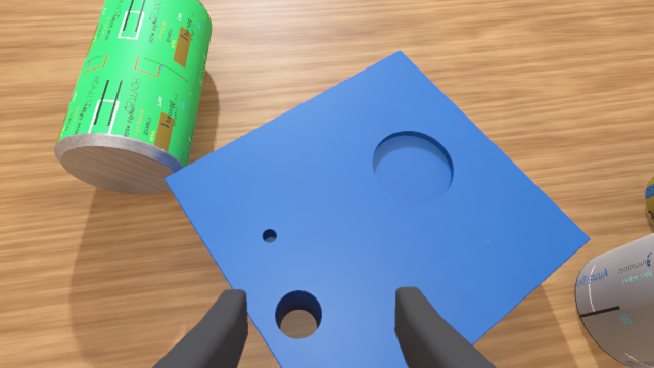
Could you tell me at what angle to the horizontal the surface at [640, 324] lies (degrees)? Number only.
90
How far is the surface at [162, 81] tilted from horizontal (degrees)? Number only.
41
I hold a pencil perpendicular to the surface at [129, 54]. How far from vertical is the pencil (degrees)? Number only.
8
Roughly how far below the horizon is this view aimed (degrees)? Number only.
64
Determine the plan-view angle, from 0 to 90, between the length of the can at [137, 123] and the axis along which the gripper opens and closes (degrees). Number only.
89
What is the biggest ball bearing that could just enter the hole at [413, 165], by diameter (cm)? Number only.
4
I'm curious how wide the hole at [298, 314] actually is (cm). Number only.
2
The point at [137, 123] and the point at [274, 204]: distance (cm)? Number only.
8
